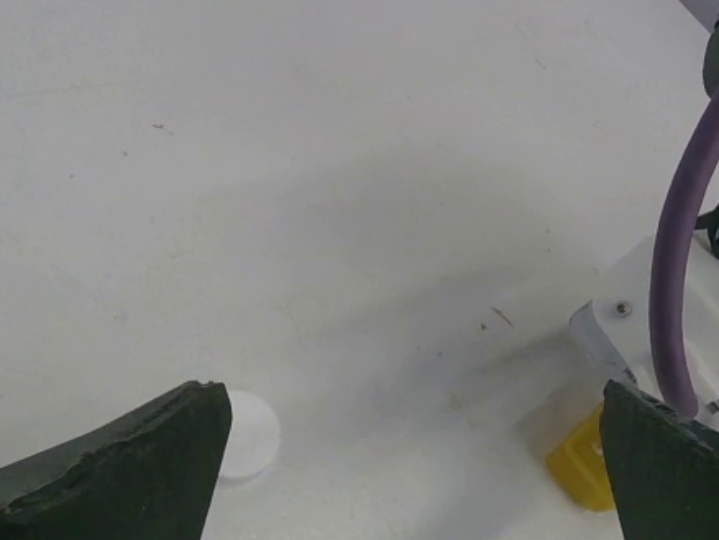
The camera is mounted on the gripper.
Determine whether the spot at pixel (x=288, y=534) is located at a distance greater than 63 centimetres from the camera.
Answer: No.
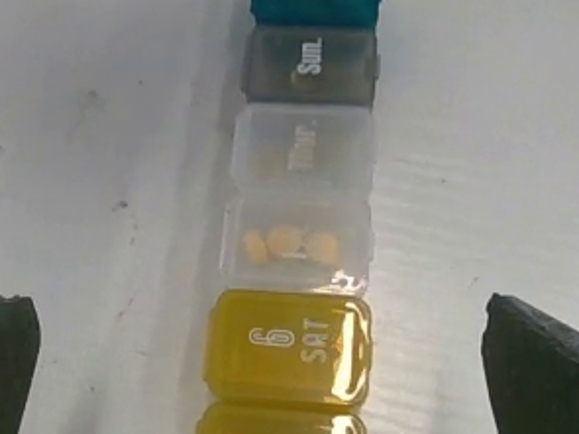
Determine whether the spot at pixel (x=34, y=0) is located at a distance greater than 60 centimetres from the camera.
Answer: No.
